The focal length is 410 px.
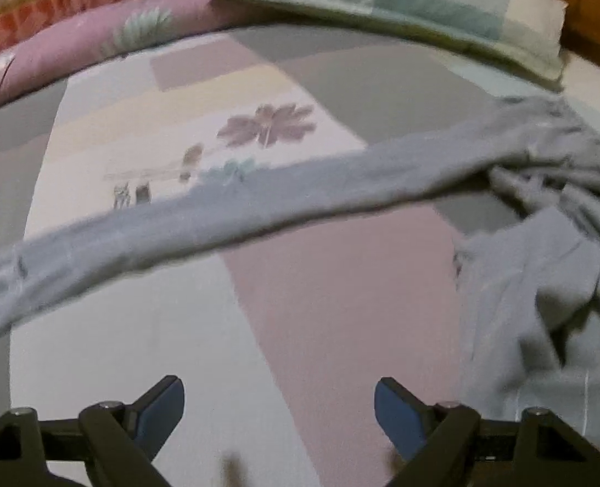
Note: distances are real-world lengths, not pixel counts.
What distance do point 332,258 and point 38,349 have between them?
0.218 m

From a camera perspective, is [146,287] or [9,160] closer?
[146,287]

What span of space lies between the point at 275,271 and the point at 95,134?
355mm

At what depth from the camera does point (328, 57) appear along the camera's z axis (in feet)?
1.990

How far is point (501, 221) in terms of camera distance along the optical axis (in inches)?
11.82

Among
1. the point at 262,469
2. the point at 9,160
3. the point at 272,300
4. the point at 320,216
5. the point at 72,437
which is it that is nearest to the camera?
the point at 72,437

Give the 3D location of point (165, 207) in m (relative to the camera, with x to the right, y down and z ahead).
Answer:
(-0.108, -0.031, 0.319)

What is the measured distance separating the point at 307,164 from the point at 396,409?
0.261 metres

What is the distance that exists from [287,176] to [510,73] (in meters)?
0.485

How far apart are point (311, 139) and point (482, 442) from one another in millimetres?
367

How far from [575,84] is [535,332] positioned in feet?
2.000

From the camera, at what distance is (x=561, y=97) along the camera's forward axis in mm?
514

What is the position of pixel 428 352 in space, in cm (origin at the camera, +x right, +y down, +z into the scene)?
(7.5, 6.2, 22.5)

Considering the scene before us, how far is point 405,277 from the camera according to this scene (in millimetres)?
268

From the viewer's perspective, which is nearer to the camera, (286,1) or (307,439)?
(307,439)

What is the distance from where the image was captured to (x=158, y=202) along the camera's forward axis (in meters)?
0.324

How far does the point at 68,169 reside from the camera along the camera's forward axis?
0.413 m

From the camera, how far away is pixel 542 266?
0.219 m

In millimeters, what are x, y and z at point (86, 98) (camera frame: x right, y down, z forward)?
(-347, -249, 585)

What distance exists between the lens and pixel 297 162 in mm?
353

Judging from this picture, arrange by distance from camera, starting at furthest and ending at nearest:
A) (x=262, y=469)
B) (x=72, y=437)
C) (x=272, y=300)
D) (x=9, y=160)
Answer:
(x=9, y=160) → (x=272, y=300) → (x=262, y=469) → (x=72, y=437)

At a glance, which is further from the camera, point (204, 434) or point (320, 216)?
point (320, 216)

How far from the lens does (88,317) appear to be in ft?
0.837
